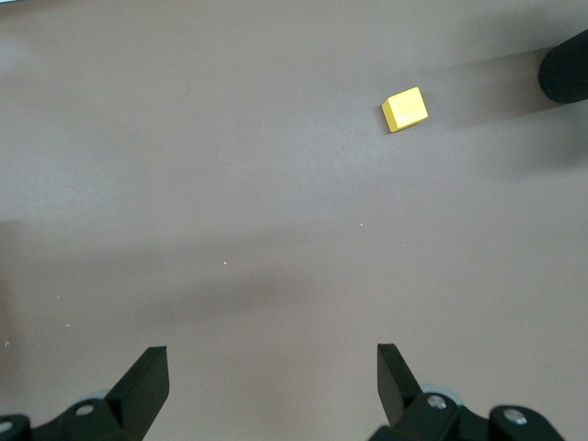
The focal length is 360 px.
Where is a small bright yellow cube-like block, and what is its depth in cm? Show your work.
Location: (405, 109)
Edge pixels: (385, 117), (422, 102)
Size in pixels = √((422 − 385)² + (117 − 102)²) = 40 px
Physical size ≈ 6.0 cm
Distance = focal length × physical size ÷ size in pixels = 360 × 6.0 ÷ 40 = 54.0 cm
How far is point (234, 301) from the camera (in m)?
0.631
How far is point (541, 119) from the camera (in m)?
0.584
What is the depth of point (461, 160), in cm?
59.4
